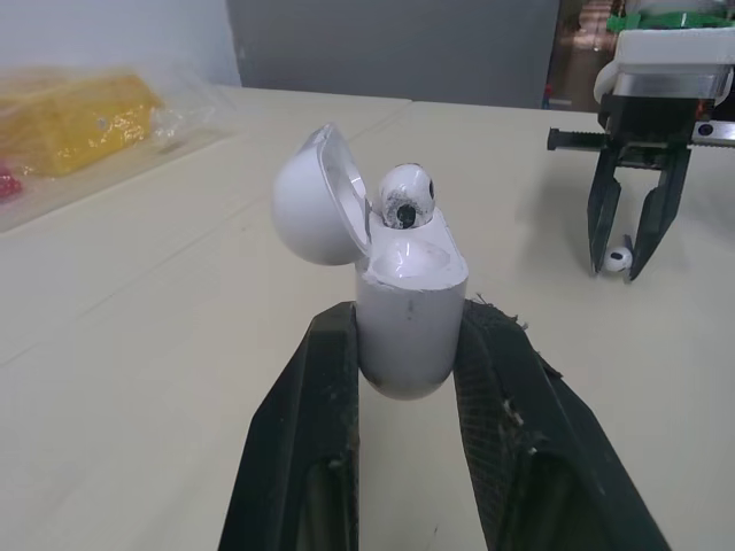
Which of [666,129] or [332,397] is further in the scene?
[666,129]

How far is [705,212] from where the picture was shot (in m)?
0.315

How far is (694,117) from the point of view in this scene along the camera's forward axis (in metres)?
0.224

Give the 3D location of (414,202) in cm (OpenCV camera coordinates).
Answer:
(0.8, -1.3, 8.0)

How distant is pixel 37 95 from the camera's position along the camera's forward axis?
0.413 meters

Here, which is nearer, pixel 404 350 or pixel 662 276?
pixel 404 350

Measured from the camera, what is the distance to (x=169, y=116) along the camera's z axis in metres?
0.486

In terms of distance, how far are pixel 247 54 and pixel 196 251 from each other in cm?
67.2

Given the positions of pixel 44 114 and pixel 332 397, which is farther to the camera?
pixel 44 114

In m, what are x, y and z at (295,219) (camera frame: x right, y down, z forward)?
(-0.012, -0.009, 0.074)

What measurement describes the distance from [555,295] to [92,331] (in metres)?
0.257

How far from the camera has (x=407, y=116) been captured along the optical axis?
55.7 cm

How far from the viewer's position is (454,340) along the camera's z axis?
8.3cm

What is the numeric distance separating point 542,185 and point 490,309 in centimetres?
31.1

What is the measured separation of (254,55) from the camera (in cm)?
84.1

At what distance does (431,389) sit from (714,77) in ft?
0.658

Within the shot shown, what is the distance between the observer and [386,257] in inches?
3.02

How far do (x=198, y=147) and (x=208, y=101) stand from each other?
0.052m

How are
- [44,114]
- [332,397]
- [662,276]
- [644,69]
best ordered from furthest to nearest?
[44,114] → [662,276] → [644,69] → [332,397]

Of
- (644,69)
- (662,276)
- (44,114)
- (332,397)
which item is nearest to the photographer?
(332,397)

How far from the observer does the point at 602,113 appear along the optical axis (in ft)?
0.794

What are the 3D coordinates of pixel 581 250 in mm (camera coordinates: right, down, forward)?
(136, -15, 285)

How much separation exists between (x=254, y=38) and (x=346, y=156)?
2.860ft
